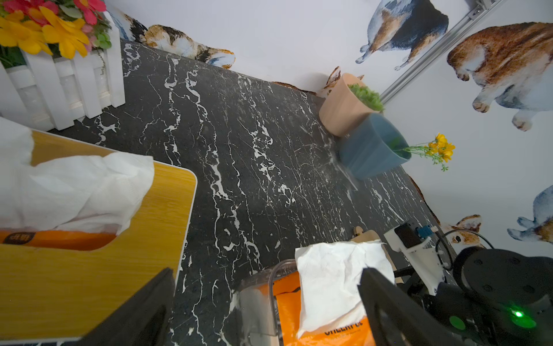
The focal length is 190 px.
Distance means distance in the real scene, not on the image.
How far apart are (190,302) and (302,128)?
16.81 inches

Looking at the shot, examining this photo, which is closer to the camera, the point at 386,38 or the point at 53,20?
the point at 53,20

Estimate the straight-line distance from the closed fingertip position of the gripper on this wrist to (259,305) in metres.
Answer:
0.131

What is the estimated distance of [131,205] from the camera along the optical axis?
0.140 metres

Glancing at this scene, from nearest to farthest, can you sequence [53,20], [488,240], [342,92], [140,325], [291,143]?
1. [140,325]
2. [53,20]
3. [291,143]
4. [342,92]
5. [488,240]

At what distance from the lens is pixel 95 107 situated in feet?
0.864

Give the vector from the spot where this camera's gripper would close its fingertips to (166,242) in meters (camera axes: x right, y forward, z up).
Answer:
(-0.086, 0.064, -0.006)

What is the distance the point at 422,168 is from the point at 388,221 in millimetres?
347

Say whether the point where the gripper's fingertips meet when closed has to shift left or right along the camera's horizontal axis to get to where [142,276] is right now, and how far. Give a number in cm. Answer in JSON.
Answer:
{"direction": "left", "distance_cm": 9.4}

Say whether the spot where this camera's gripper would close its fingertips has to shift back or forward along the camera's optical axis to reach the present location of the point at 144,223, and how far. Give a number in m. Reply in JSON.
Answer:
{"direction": "forward", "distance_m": 0.062}

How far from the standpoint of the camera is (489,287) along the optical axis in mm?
213

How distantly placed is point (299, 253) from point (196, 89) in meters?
0.359

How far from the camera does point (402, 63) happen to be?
690 mm

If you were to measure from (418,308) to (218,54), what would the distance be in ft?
1.805

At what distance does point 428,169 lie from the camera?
27.20 inches

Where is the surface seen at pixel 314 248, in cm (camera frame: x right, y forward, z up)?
(4.7, 20.5, -7.9)

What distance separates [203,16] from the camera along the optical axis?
16.21 inches

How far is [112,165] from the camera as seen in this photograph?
5.09 inches

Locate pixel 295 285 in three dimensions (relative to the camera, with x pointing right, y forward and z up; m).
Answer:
(0.027, 0.208, -0.117)

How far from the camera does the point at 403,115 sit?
2.487 feet

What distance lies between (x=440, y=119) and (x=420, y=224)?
0.359m

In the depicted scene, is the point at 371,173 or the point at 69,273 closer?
the point at 69,273

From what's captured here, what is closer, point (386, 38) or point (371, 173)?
point (371, 173)

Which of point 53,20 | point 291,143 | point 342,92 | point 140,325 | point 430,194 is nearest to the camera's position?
point 140,325

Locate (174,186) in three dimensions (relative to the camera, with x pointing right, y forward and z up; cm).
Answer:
(-9.1, 18.5, -1.6)

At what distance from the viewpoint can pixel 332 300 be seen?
196 millimetres

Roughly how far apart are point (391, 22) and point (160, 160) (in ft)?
2.259
